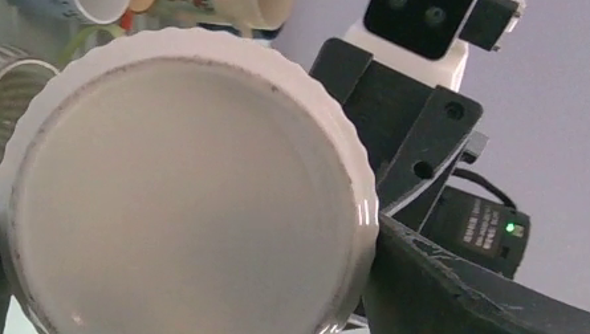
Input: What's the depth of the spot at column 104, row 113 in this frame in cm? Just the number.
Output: 11.0
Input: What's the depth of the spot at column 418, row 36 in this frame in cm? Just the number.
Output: 25.9
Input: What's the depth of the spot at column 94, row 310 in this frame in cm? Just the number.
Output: 12.1
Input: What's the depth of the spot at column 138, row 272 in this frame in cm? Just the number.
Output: 12.1
